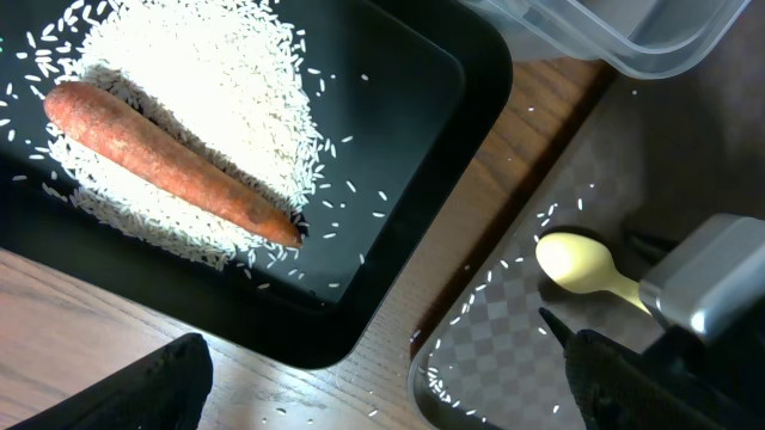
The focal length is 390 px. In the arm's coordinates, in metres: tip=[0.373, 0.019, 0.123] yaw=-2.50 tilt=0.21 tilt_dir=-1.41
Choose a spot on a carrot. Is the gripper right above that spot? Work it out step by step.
Carrot: at (97, 120)
Going straight down, the gripper lands at: (361, 215)
Offset right in the image: about -0.116 m
Offset up in the image: about 0.053 m
Image right, in the arm's axes = (cos(yaw), sin(yaw)) = (cos(-2.50), sin(-2.50)) = (-0.801, -0.598)
Image up, in the arm's axes = (-sin(yaw), cos(yaw)) = (0.598, -0.801)
Move = offset right * image right + offset up * image up = -0.116 * (-0.801, -0.598) + 0.053 * (0.598, -0.801) = (0.125, 0.027) m
New position = tip + move = (0.373, 0.019) + (0.125, 0.027) = (0.498, 0.046) m
Length of the move = sqrt(0.125^2 + 0.027^2) = 0.128 m
Lined up (within 0.02 m)? 0.128 >= 0.02, so no
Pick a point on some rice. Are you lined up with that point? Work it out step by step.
Rice: at (193, 57)
Going straight down, the gripper lands at: (361, 215)
Offset right in the image: about -0.081 m
Offset up in the image: about 0.082 m
Image right, in the arm's axes = (cos(yaw), sin(yaw)) = (cos(-2.50), sin(-2.50)) = (-0.801, -0.598)
Image up, in the arm's axes = (-sin(yaw), cos(yaw)) = (0.598, -0.801)
Move = offset right * image right + offset up * image up = -0.081 * (-0.801, -0.598) + 0.082 * (0.598, -0.801) = (0.114, -0.017) m
New position = tip + move = (0.373, 0.019) + (0.114, -0.017) = (0.487, 0.002) m
Length of the move = sqrt(0.114^2 + (-0.017)^2) = 0.115 m
Lined up (within 0.02 m)? 0.115 >= 0.02, so no
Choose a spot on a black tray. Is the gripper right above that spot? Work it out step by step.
Black tray: at (418, 114)
Going straight down, the gripper lands at: (361, 215)
Offset right in the image: about 0.031 m
Offset up in the image: about 0.055 m
Image right, in the arm's axes = (cos(yaw), sin(yaw)) = (cos(-2.50), sin(-2.50)) = (-0.801, -0.598)
Image up, in the arm's axes = (-sin(yaw), cos(yaw)) = (0.598, -0.801)
Move = offset right * image right + offset up * image up = 0.031 * (-0.801, -0.598) + 0.055 * (0.598, -0.801) = (0.008, -0.063) m
New position = tip + move = (0.373, 0.019) + (0.008, -0.063) = (0.381, -0.044) m
Length of the move = sqrt(0.008^2 + (-0.063)^2) = 0.064 m
Lined up (within 0.02 m)? 0.064 >= 0.02, so no
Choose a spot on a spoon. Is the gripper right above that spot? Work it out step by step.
Spoon: at (575, 258)
Going straight down, the gripper lands at: (361, 215)
Offset right in the image: about 0.129 m
Offset up in the image: about -0.028 m
Image right, in the arm's axes = (cos(yaw), sin(yaw)) = (cos(-2.50), sin(-2.50)) = (-0.801, -0.598)
Image up, in the arm's axes = (-sin(yaw), cos(yaw)) = (0.598, -0.801)
Move = offset right * image right + offset up * image up = 0.129 * (-0.801, -0.598) + (-0.028) * (0.598, -0.801) = (-0.120, -0.055) m
New position = tip + move = (0.373, 0.019) + (-0.120, -0.055) = (0.253, -0.036) m
Length of the move = sqrt((-0.120)^2 + (-0.055)^2) = 0.132 m
Lined up (within 0.02 m)? 0.132 >= 0.02, so no
